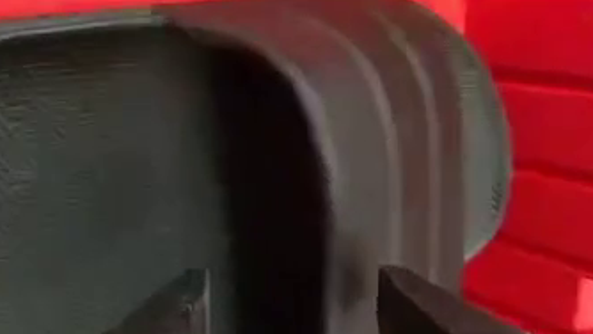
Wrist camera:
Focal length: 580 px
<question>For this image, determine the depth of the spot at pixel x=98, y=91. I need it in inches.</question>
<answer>4.8 inches</answer>
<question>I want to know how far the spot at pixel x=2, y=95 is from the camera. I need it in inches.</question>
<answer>4.3 inches</answer>
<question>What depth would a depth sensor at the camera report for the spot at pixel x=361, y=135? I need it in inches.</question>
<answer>4.4 inches</answer>
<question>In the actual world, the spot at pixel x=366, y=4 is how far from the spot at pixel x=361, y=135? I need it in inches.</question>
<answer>1.5 inches</answer>
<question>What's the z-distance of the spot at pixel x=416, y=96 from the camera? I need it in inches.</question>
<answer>4.9 inches</answer>
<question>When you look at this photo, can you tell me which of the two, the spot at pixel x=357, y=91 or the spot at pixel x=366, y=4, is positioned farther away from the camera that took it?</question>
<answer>the spot at pixel x=366, y=4</answer>
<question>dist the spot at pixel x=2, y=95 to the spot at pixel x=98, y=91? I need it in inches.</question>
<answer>0.8 inches</answer>
